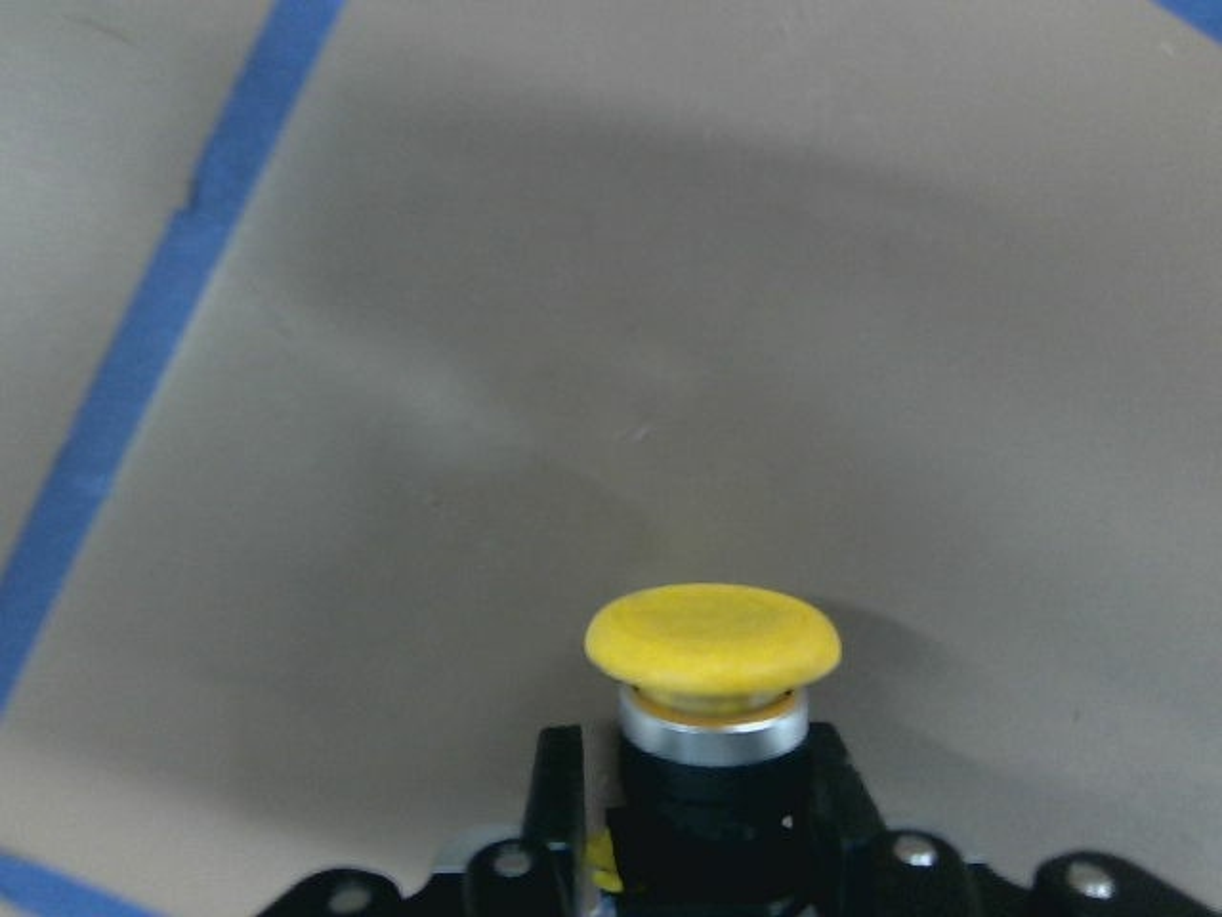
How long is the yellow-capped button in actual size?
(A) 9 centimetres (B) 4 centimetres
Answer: (B)
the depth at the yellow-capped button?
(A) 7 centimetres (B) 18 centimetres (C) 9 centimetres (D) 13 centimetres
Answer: (D)
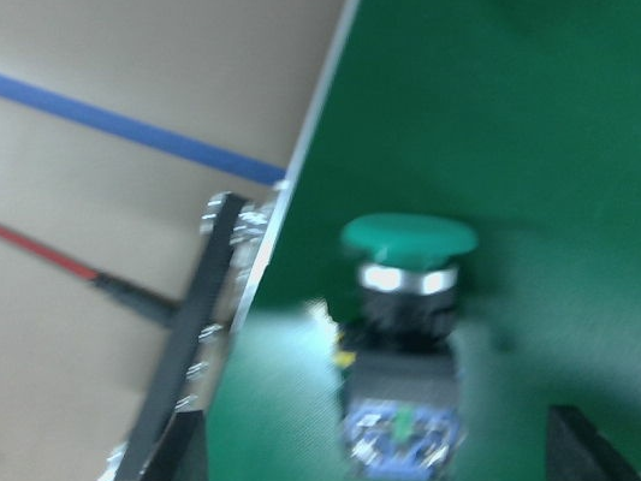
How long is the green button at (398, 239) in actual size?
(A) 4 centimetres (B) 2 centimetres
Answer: (A)
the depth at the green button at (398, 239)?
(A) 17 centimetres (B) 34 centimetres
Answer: (A)
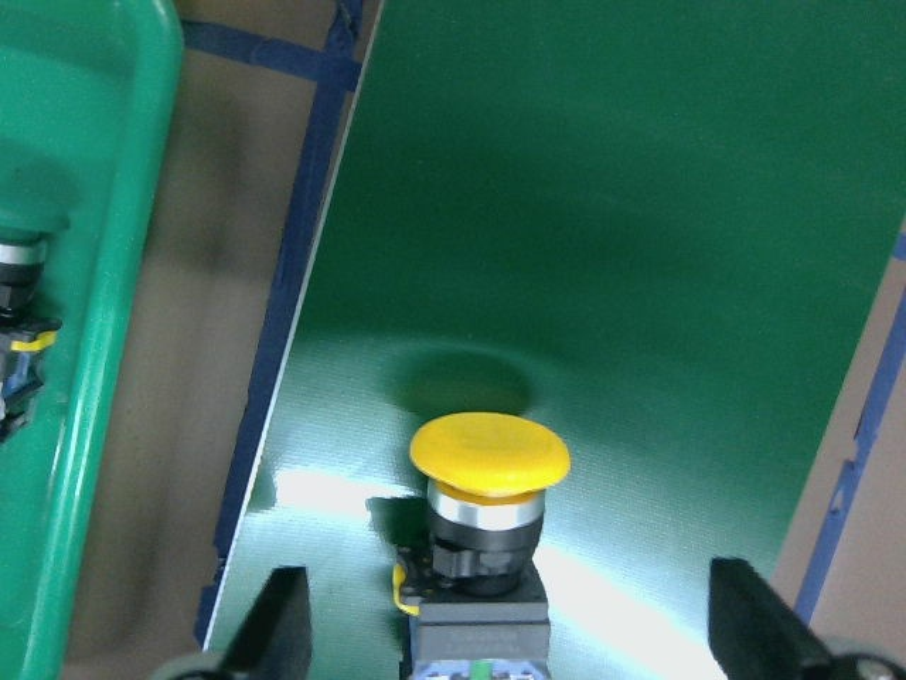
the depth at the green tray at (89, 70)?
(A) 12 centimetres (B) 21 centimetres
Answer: (B)
